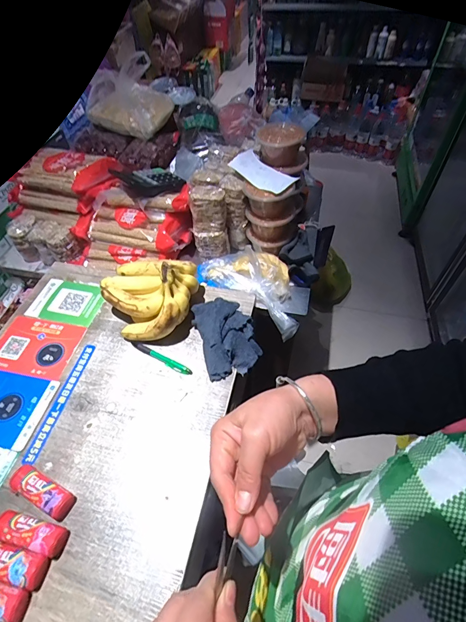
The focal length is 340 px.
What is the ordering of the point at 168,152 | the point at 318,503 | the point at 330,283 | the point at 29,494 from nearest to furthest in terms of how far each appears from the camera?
the point at 318,503 → the point at 29,494 → the point at 168,152 → the point at 330,283

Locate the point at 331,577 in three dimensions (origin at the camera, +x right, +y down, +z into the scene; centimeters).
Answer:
(6.5, 17.6, 22.4)

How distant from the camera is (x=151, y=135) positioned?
949 millimetres

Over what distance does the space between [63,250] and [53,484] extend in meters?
0.534

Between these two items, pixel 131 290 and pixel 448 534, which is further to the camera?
pixel 131 290

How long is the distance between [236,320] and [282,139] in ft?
1.559

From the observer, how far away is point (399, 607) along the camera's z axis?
16.9 cm

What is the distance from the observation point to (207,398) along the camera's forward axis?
1.905 ft

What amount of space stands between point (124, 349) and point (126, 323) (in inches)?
2.51

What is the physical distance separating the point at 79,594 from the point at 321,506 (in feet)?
1.064

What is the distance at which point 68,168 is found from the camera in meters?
0.858

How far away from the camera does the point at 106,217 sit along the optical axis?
0.845m

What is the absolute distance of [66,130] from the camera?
2338 millimetres

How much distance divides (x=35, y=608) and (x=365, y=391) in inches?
18.90

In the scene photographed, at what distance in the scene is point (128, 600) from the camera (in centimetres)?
42.1

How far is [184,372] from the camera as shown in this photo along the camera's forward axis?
2.008 feet

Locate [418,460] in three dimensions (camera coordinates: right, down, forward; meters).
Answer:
(0.122, 0.099, 0.224)

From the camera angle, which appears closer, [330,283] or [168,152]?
[168,152]

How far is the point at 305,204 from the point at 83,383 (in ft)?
2.462

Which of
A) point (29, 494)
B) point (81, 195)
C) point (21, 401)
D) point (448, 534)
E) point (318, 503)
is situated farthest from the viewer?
point (81, 195)

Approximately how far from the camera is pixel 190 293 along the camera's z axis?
0.657m

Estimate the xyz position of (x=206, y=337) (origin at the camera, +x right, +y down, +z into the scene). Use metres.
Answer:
(-0.048, 0.049, 0.617)

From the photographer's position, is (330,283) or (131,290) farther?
(330,283)
